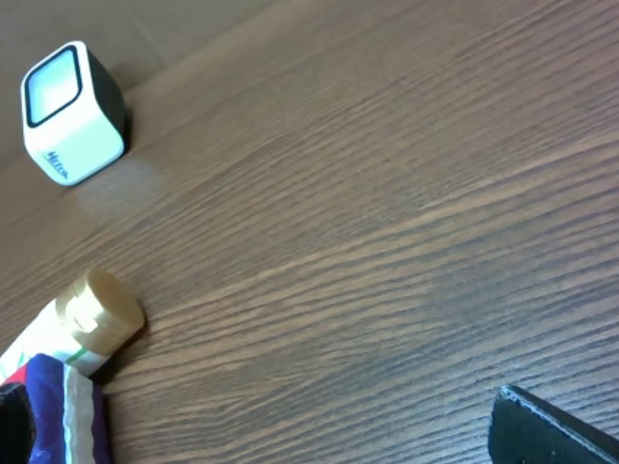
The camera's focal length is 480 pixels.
By the rule that equal-sized things look smaller with distance, which of two equal-sized objects at these positions would seem largest, the gold cap @ (98, 310) or the white barcode scanner?
the gold cap

Which image half, right or left, should the arm drop a lid in so it is on the other side from the white barcode scanner?
right

Should the camera swing left or right to bring the white barcode scanner toward the centre of the view?
left

From the camera's view, which way would the gold cap @ (98, 310) have to be slid to move it toward the gripper, left or right?
right

With depth measured from the camera, does `depth(the gold cap @ (98, 310)) < depth(the white barcode scanner)` hold?
yes

